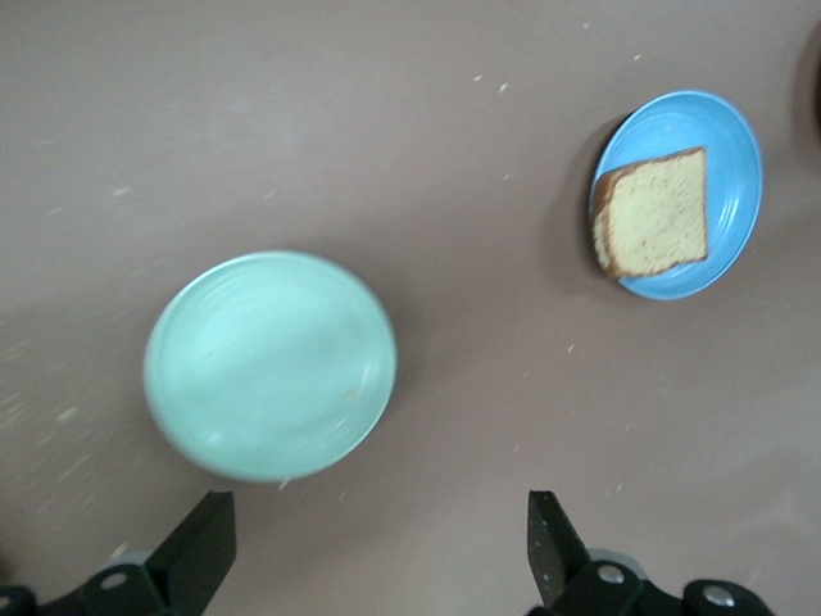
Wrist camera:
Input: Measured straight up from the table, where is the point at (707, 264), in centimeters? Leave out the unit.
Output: 1.8
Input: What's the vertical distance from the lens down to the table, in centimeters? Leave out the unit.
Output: 43.4
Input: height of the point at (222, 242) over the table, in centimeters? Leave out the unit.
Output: 0.0
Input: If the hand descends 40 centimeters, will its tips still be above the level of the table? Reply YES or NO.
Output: NO
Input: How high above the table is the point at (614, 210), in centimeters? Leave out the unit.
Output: 4.2
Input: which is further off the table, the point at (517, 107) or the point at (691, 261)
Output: point at (691, 261)
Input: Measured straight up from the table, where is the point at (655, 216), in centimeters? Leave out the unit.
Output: 3.5
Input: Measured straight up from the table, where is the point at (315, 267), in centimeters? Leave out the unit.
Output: 2.0
